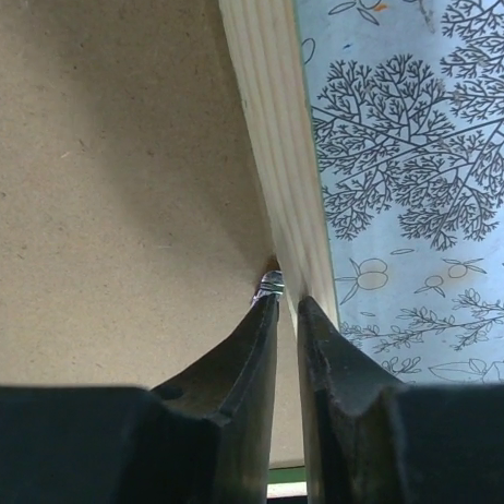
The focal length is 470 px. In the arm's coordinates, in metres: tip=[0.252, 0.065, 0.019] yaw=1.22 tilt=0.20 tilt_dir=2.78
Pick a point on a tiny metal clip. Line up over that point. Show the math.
Tiny metal clip: at (271, 284)
Spot straight below the gripper: (286, 286)
Offset right in the image ~ -0.006 m
Offset up in the image ~ -0.001 m
Image right, in the arm's axes = (cos(yaw), sin(yaw)) = (cos(1.22), sin(1.22)) = (0.344, 0.939)
Image up, in the arm's axes = (-sin(yaw), cos(yaw)) = (-0.939, 0.344)
Move = offset right * image right + offset up * image up = -0.006 * (0.344, 0.939) + (-0.001) * (-0.939, 0.344) = (-0.001, -0.006) m
New position = tip + move = (0.252, 0.065) + (-0.001, -0.006) = (0.251, 0.059) m
Distance to move = sqrt((-0.001)**2 + (-0.006)**2) = 0.006 m
Lined up to begin with (within 0.02 m)? 0.006 < 0.02, so yes
